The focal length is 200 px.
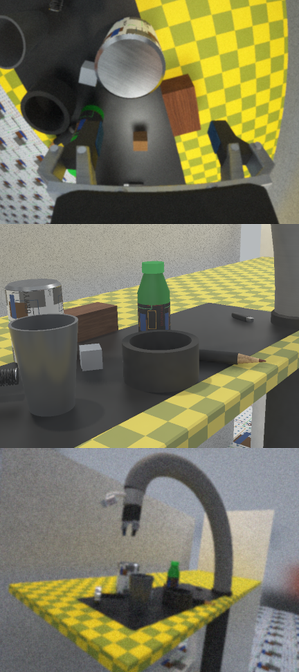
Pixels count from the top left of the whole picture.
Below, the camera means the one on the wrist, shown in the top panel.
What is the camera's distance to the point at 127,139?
404 mm

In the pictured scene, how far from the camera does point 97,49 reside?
11.25 inches

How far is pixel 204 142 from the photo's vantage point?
0.426 m

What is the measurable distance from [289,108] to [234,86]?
1.118ft

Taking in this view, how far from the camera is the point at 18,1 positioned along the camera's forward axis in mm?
222

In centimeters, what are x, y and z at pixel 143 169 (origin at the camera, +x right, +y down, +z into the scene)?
(-1.5, 14.3, 47.1)

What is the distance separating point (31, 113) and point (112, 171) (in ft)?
0.817

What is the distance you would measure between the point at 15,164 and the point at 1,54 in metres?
2.288

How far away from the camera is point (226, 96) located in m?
0.353

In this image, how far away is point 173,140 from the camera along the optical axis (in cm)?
41.3

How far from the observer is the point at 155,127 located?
387mm

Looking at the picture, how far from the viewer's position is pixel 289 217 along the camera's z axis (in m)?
0.610

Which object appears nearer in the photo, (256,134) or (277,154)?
(256,134)

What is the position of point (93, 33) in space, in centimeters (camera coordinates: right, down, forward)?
(-8.4, -11.8, 26.9)

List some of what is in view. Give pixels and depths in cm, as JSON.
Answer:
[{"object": "can", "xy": [130, 60], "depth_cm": 18.6}, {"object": "marker", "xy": [63, 136], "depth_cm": 37.1}, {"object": "block", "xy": [87, 74], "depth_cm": 28.1}, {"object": "cup", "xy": [9, 39], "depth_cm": 21.7}]

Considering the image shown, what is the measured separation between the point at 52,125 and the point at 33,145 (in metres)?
1.686
